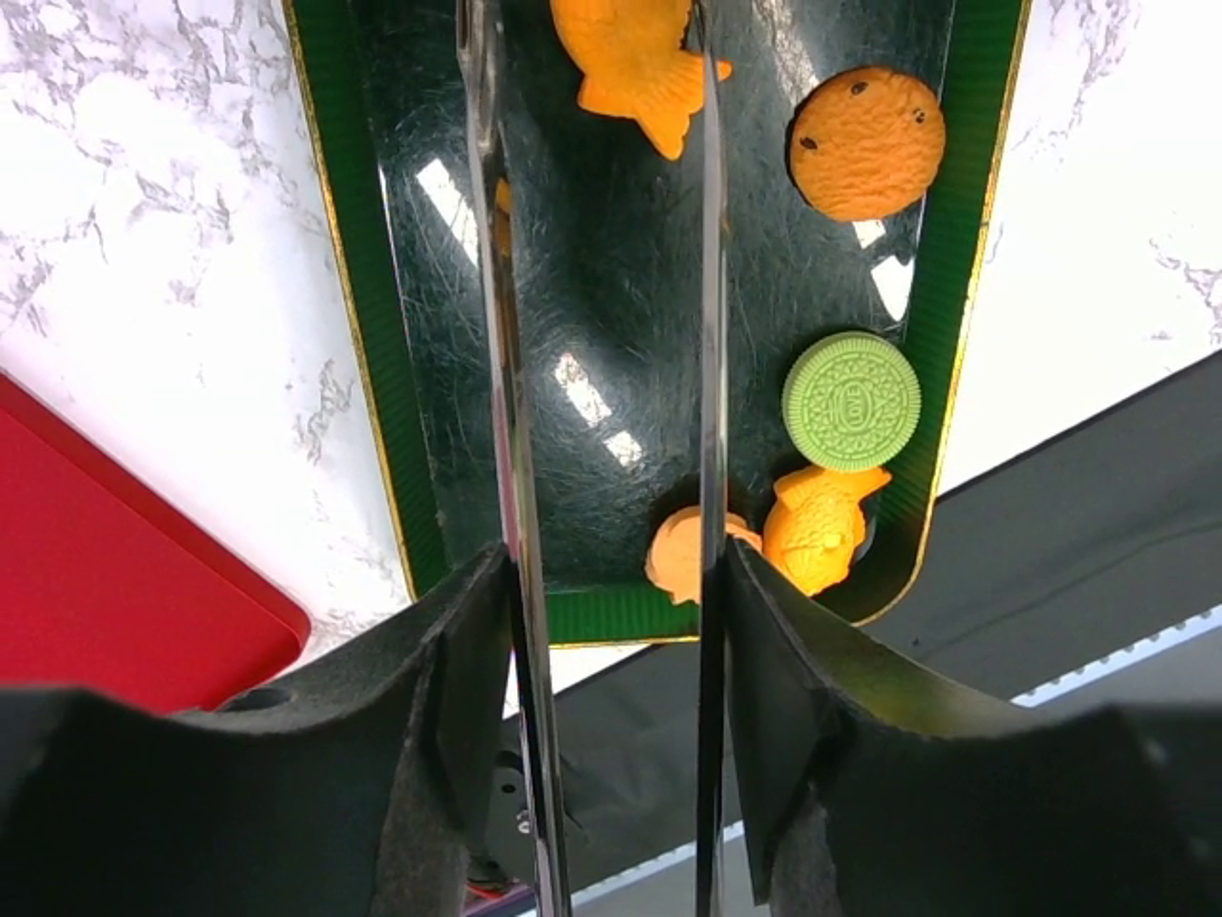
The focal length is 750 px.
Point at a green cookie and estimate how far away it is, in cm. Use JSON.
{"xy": [850, 400], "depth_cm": 24.0}
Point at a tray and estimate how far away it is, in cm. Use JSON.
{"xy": [604, 211], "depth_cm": 22.2}
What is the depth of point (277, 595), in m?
0.286
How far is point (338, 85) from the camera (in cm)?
19.4
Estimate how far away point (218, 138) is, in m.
0.211
